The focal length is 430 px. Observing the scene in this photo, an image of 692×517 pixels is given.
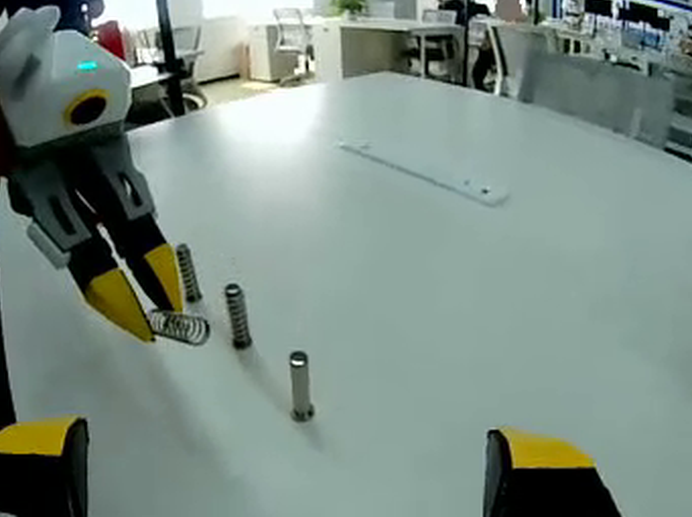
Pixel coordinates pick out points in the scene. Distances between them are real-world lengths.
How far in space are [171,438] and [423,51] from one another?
425.0cm

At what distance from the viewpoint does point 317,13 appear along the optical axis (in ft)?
15.524

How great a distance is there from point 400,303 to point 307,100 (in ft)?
2.439

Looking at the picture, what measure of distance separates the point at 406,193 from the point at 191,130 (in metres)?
0.492

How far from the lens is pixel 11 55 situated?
0.484 feet

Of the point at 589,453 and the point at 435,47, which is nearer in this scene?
the point at 589,453

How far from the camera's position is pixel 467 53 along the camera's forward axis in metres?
3.649

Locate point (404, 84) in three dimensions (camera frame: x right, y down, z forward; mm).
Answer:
(183, -496, 1165)

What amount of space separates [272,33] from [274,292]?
453.8 centimetres

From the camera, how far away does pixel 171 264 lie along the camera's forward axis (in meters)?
0.243

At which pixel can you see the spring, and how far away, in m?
(181, 327), 0.226 m

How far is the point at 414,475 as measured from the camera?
0.819ft

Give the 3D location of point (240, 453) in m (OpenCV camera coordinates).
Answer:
(-0.065, 0.130, 0.258)

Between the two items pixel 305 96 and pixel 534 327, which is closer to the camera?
pixel 534 327

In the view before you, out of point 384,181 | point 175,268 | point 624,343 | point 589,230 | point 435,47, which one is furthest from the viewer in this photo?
point 435,47

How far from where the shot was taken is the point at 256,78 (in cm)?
452.4

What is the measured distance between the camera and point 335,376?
0.318 metres

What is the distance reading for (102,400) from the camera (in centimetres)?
27.8
